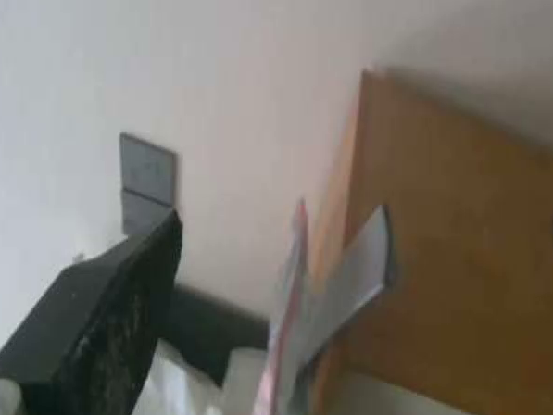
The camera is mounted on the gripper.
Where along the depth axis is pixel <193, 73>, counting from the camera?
66 cm or so.
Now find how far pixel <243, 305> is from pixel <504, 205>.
It comes to 55 cm.
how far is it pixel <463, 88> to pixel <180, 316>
Estimated: 63 cm.
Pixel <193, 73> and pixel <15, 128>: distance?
Around 34 cm, point to point.
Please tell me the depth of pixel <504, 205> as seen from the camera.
Depth: 52 cm.
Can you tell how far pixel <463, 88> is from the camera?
The camera is 58 cm from pixel <463, 88>.
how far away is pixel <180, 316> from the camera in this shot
Roughly 93 cm from the viewpoint.
